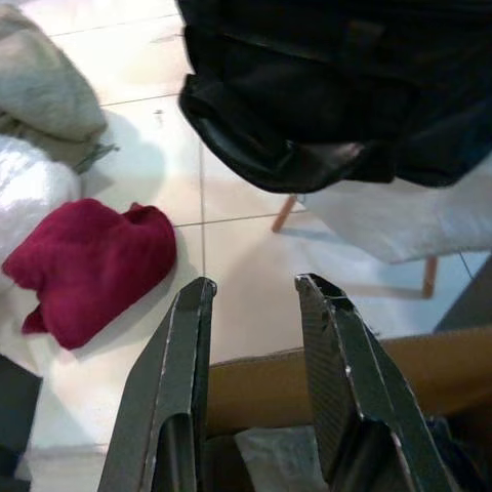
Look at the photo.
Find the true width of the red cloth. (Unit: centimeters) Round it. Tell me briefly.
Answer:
Somewhere near 34 cm.
